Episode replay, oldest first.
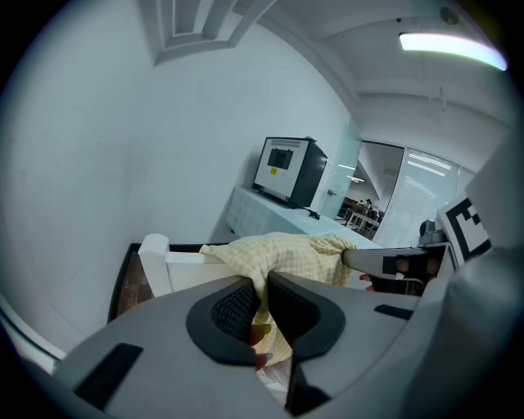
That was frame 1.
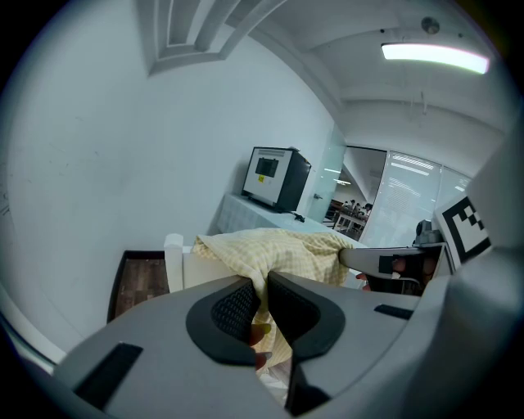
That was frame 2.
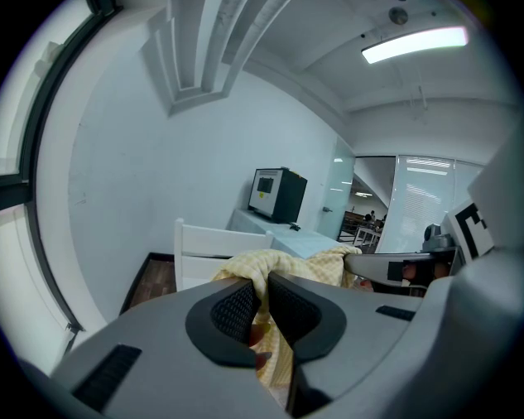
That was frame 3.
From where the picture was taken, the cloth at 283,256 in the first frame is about 11.7 centimeters away.
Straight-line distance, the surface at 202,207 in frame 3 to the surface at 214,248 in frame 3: 102.9 centimeters.
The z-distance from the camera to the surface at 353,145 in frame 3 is 224.6 centimeters.
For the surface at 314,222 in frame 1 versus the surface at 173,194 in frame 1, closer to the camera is the surface at 314,222 in frame 1.
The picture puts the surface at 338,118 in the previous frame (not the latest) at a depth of 207.5 centimeters.
